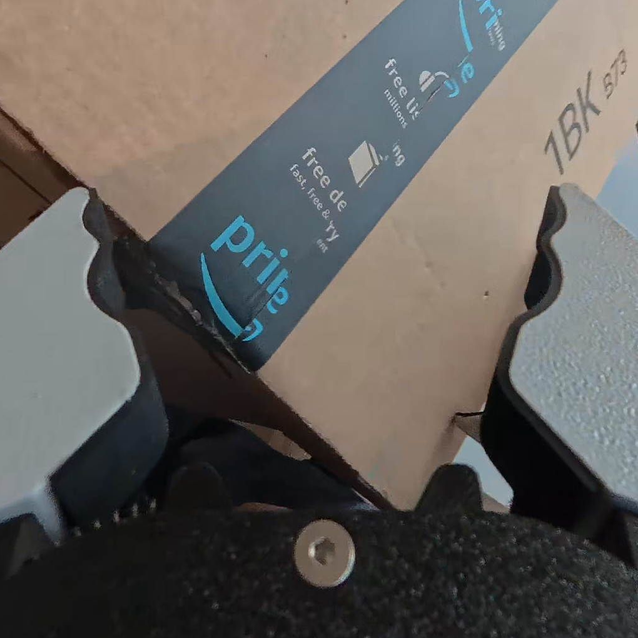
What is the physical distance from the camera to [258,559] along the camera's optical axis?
2.20 inches

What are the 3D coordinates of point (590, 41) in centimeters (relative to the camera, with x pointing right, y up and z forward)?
(18.6, 19.0, 30.6)

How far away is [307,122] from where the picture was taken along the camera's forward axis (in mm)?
180

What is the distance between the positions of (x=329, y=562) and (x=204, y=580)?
0.52 inches

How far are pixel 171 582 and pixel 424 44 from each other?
223 mm

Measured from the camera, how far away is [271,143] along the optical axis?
173 mm

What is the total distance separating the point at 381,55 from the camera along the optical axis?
0.632 ft

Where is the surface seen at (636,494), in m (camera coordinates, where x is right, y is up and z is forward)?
(0.037, -0.019, 0.063)

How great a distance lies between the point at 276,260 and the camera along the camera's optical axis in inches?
7.55

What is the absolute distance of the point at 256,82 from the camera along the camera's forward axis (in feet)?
0.53

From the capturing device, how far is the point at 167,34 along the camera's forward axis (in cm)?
13.8

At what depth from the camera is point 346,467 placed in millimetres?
274

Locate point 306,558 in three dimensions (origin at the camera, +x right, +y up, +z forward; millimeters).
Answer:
(-1, -23, 58)

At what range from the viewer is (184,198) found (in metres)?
0.16
